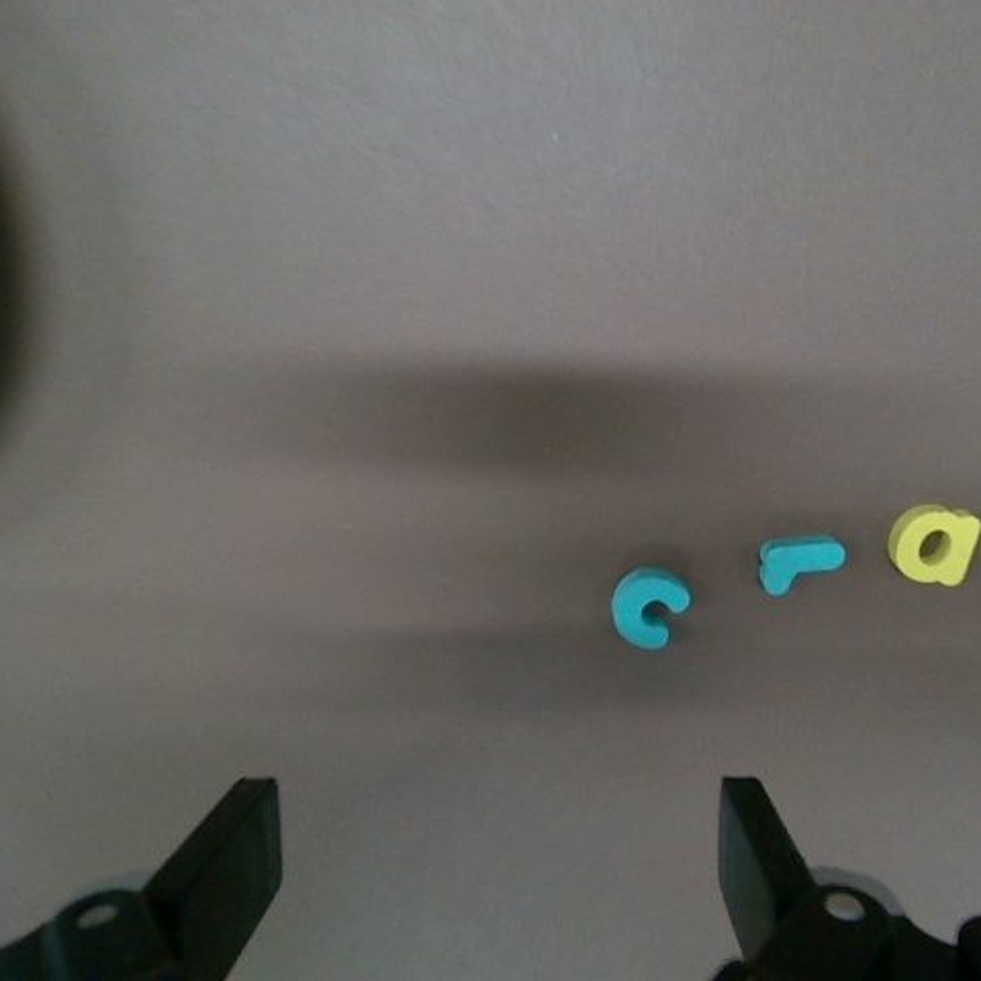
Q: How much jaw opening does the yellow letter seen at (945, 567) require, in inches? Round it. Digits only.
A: 1
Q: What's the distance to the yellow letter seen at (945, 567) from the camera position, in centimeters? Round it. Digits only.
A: 25
